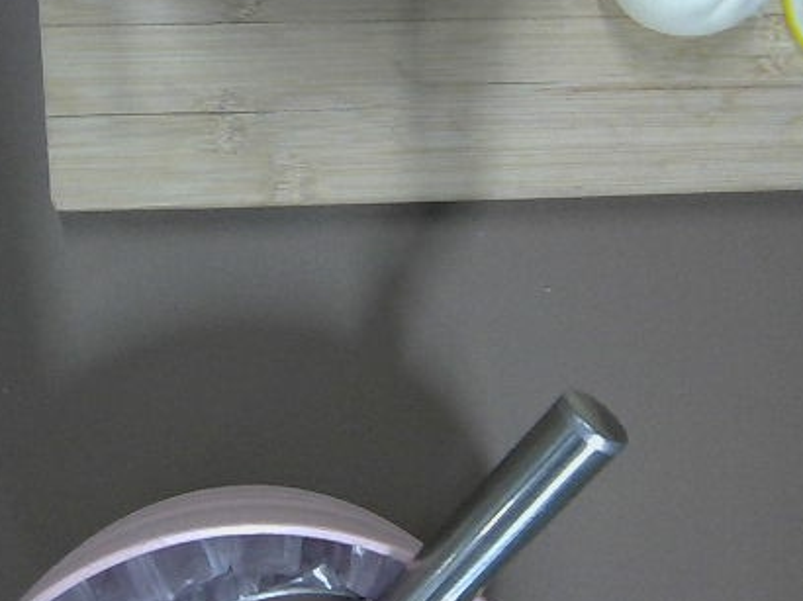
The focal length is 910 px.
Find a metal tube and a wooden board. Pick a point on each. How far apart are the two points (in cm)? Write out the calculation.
Metal tube: pixel (570, 443), depth ≈ 21.9 cm
Wooden board: pixel (331, 20), depth ≈ 31.3 cm
Offset across the image ≈ 13.5 cm
Depth offset = 31.3 − 21.9 = 9.4 cm
Distance = √(offset across the image² + depth offset²) = √(13.5² + 9.4²) = 16.5 cm
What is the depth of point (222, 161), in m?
0.319
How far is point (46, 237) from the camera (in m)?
0.331
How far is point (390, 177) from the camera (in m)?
0.322
